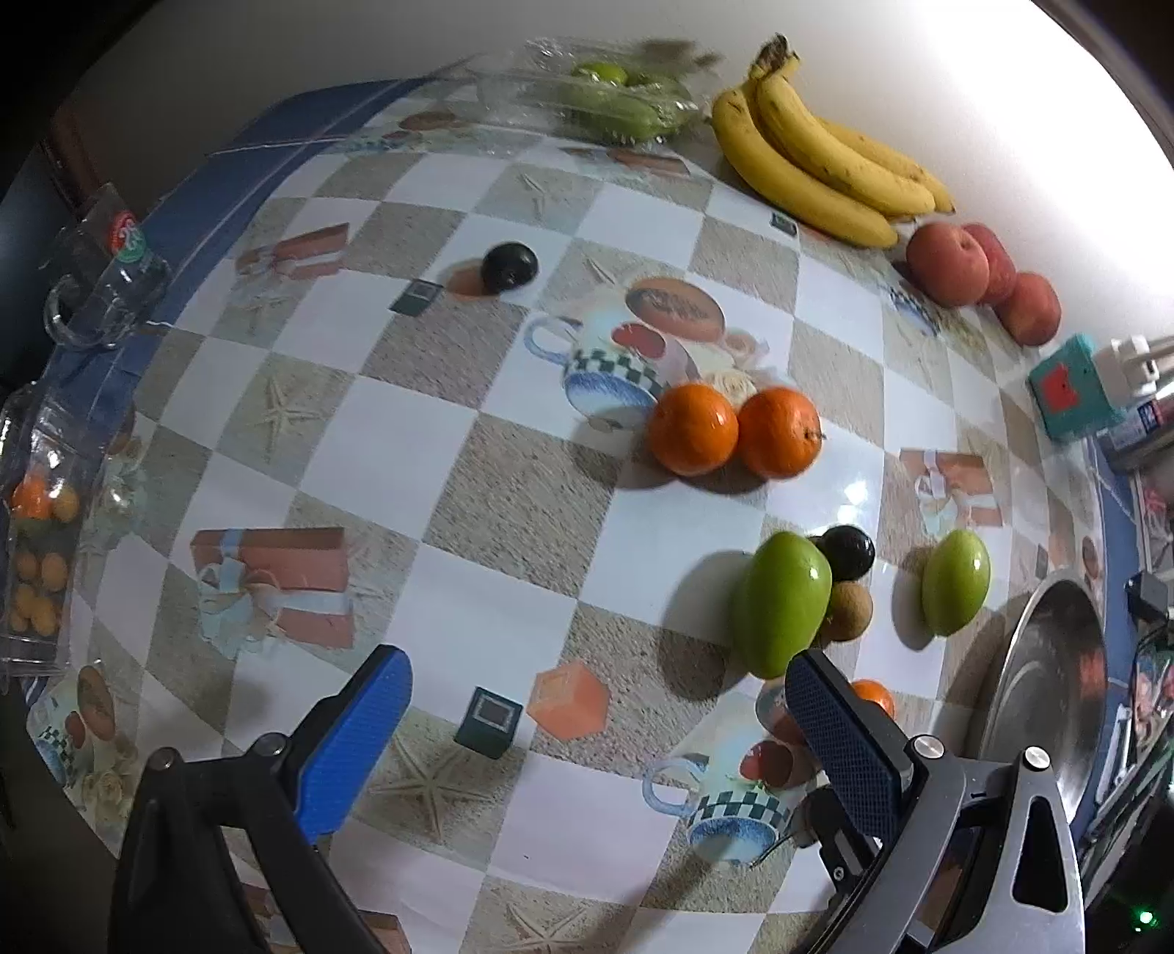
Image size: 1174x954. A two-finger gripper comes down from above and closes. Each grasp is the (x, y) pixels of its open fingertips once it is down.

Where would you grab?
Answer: [[467, 257], [561, 296]]

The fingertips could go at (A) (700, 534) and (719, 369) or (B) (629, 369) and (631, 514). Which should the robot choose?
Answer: A

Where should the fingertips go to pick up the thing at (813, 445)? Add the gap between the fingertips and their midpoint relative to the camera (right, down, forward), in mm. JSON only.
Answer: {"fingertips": [[723, 391], [734, 499]], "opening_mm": 51, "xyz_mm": [58, -32, 186]}

